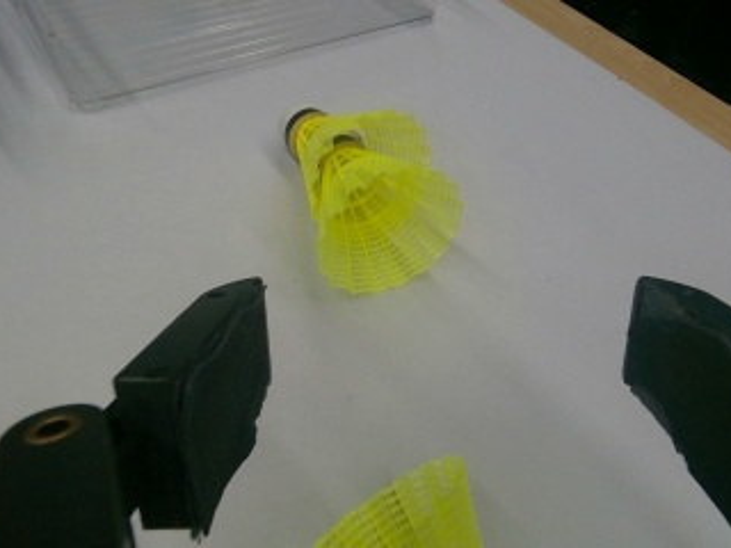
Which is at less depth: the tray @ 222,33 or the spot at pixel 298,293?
The spot at pixel 298,293 is nearer the lens.
